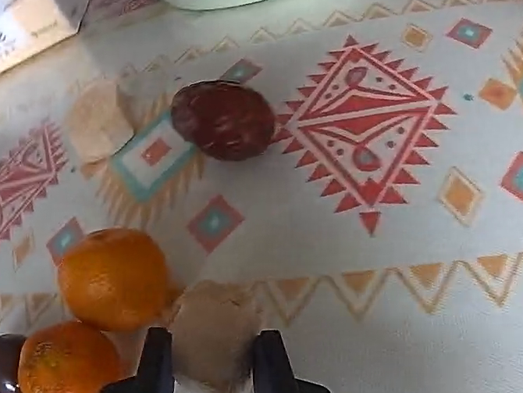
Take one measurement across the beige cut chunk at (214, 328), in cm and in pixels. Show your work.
Actual span ~ 2.8 cm
Edge pixels: (203, 391), (223, 283)
Span in pixels = sqrt((223 - 203)**2 + (391 - 283)**2) = 110 px
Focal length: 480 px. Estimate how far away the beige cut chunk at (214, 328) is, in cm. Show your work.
Depth = focal length * actual span / span in pixels = 480 * 2.8 / 110 = 12.2 cm
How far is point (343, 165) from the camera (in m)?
0.167
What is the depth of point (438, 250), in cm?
13.3
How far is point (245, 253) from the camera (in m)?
0.162
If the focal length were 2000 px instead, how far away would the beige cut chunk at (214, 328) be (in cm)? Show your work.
Depth = focal length * actual span / span in pixels = 2000 * 2.8 / 110 = 50.9 cm
